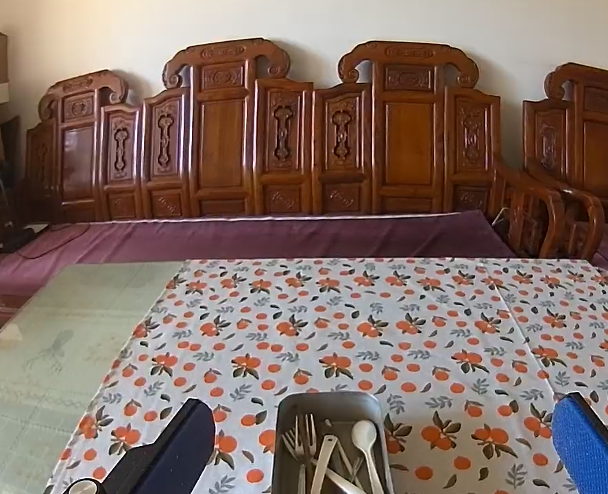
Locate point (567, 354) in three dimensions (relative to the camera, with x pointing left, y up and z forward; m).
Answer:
(-0.431, -0.176, 0.581)

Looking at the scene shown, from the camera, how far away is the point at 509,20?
1337mm

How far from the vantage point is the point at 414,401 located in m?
0.535

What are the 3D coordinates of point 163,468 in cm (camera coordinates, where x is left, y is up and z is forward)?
(3.5, -5.0, 8.5)

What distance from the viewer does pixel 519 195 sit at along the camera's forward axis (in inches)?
46.68

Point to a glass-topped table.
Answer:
(8, 377)

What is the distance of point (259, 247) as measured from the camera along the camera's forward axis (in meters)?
1.327

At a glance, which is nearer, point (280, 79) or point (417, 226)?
point (417, 226)

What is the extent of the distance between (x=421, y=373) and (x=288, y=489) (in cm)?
27.3

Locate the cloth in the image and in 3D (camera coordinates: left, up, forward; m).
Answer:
(454, 364), at (-0.227, -0.180, 0.598)

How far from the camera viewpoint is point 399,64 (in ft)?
4.716

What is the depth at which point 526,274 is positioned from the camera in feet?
2.759

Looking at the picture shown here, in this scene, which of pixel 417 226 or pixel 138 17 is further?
pixel 138 17

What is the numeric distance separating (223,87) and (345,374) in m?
1.303

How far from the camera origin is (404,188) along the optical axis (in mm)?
1524

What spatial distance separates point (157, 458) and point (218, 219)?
59.82 inches

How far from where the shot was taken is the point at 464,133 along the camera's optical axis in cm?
145.7

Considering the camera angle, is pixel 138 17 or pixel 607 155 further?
pixel 138 17

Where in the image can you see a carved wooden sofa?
(282, 172)

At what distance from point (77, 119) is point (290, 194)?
1.066m
